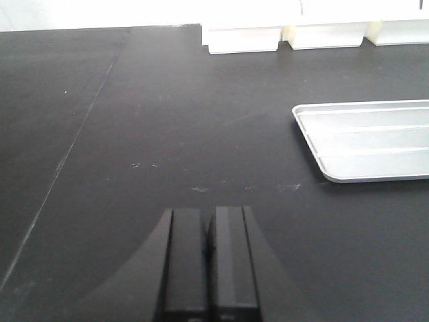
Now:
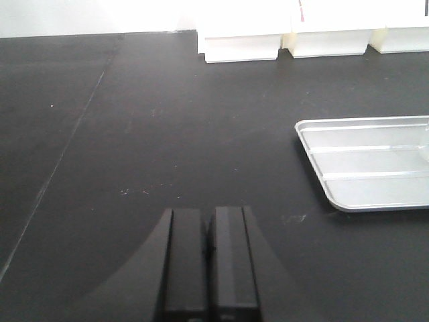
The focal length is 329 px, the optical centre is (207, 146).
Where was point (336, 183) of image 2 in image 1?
[330, 159]
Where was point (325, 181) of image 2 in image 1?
[319, 157]
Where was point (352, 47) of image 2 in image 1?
[349, 40]
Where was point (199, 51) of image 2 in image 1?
[203, 43]
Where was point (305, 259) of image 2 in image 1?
[298, 220]
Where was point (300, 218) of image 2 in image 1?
[295, 187]
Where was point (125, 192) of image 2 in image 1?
[136, 165]
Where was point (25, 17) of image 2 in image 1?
[37, 10]
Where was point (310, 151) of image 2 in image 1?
[305, 132]
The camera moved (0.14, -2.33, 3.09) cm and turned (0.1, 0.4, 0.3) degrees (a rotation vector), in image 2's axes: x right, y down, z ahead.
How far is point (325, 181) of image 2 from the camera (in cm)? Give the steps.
In image 1: (319, 157)
Lens distortion: small
Corrected for the turn = (319, 157) rotated by (-0.1, -0.4, -0.3) degrees = (317, 157)
Shift in y = 157 - 181 = -24 px
Pixels from centre = 157 - 146 = 11 px
Depth = (focal length × move down - pixels from centre × move ahead) / shift = (329 × (-2.33) - 11 × 3.09) / (-24) = (-766.57 - 33.99) / (-24) = -800.56 / (-24) = 33.4 cm
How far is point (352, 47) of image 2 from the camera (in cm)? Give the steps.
In image 1: (349, 40)
Lens distortion: small
Corrected for the turn = (349, 40) rotated by (-0.1, -0.4, -0.3) degrees = (346, 40)
Shift in y = 40 - 47 = -7 px, too small to triangulate
Depth by eye ≈ 57.9 cm
